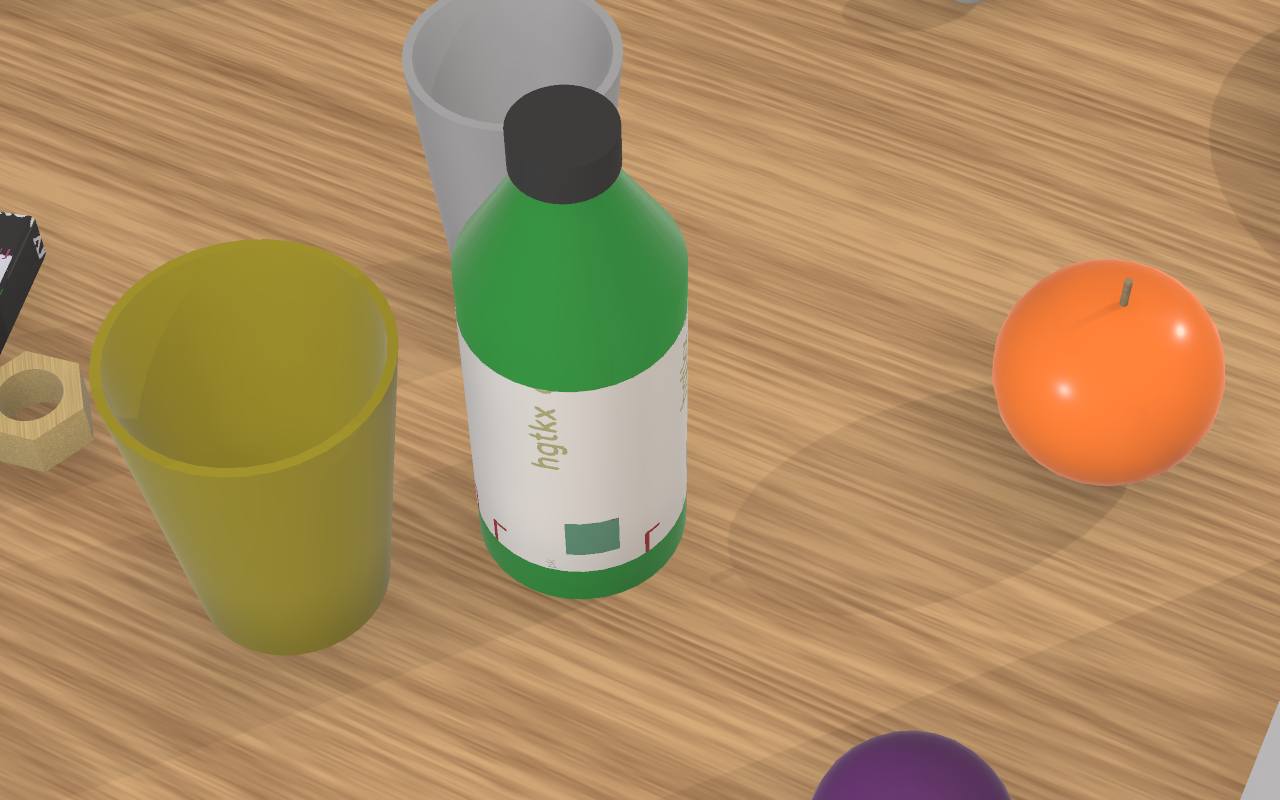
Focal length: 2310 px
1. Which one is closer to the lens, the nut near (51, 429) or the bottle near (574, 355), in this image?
the bottle
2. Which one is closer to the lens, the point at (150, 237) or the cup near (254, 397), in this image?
the cup near (254, 397)
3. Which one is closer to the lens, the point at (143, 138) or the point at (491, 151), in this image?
the point at (491, 151)
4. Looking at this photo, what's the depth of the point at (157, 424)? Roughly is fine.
66cm
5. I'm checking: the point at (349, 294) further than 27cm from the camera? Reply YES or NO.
YES
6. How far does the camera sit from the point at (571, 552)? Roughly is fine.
68cm
